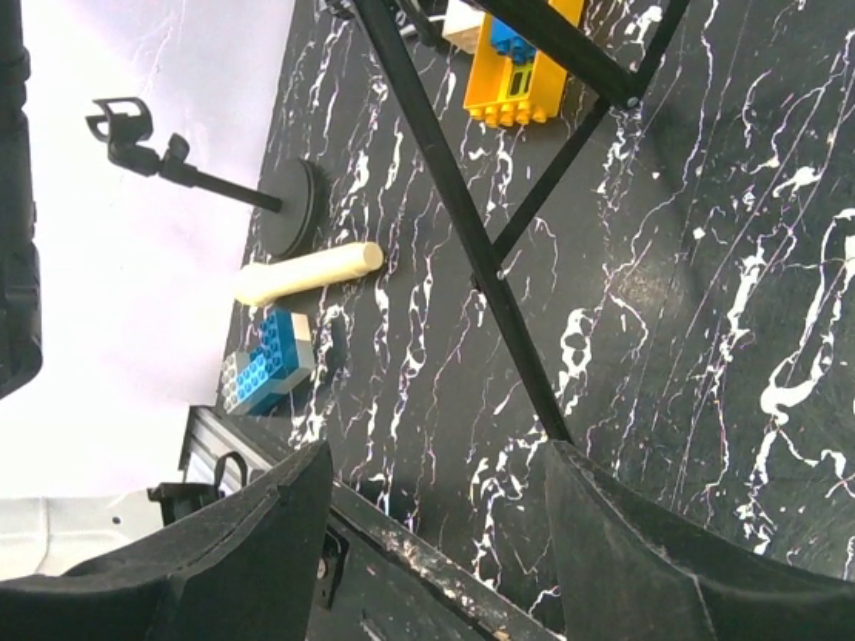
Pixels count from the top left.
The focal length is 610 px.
Input: Determine the axial distance between the fingertips and the blue block near (512, 50).
Output: 36.8 cm
Input: Does the end effector need a leftward or rightward shift to align with the blue block near (512, 50)?
Output: right
